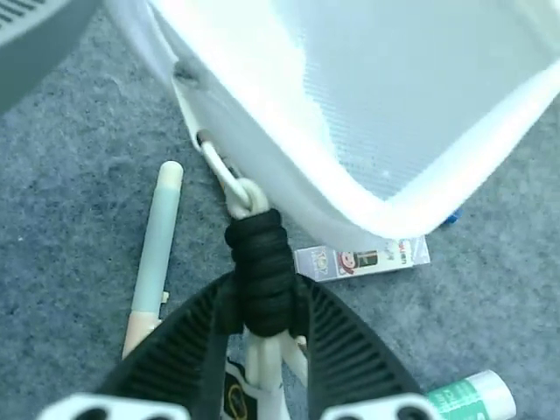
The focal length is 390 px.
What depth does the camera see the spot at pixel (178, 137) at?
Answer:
It's roughly 19.9 centimetres from the lens.
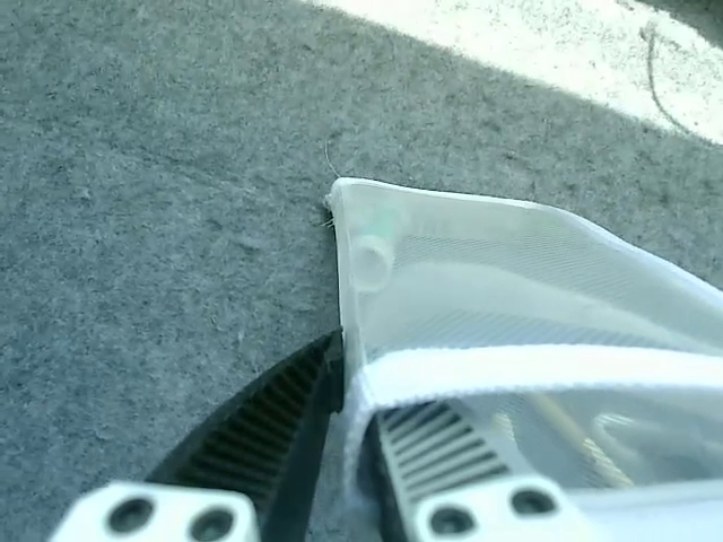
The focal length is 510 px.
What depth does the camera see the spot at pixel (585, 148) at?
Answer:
It's roughly 30.6 centimetres from the lens.
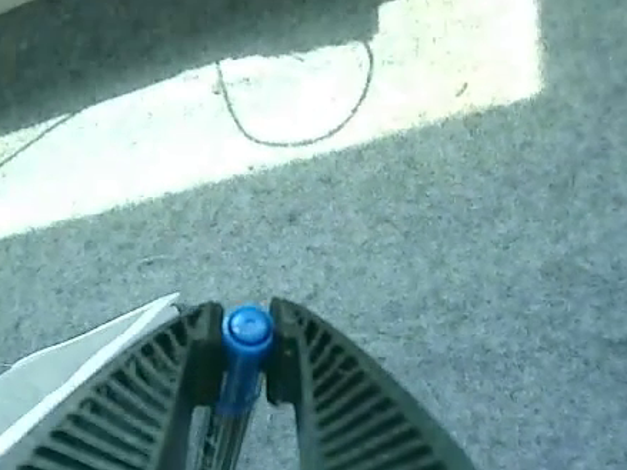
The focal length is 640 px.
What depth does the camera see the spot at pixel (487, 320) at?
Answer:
It's roughly 33.3 centimetres from the lens.
